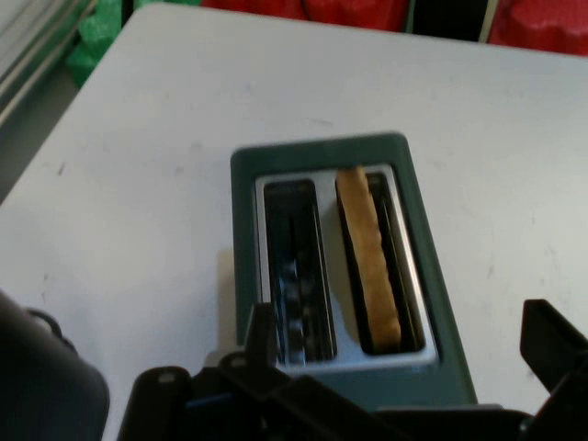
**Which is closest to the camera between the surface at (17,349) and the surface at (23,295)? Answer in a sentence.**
Of the surface at (17,349) and the surface at (23,295), the camera is closer to the surface at (17,349).

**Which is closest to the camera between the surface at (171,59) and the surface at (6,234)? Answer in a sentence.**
Between the surface at (171,59) and the surface at (6,234), the one that comes first in depth is the surface at (6,234).

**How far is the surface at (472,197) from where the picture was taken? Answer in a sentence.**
The range from the camera to the surface at (472,197) is 57.0 cm.

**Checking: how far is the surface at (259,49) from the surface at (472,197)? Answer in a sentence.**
A straight line from the surface at (259,49) to the surface at (472,197) would be 33.7 cm long.

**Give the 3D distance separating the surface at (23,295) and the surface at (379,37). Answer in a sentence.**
The real-world distance between the surface at (23,295) and the surface at (379,37) is approximately 51.5 cm.

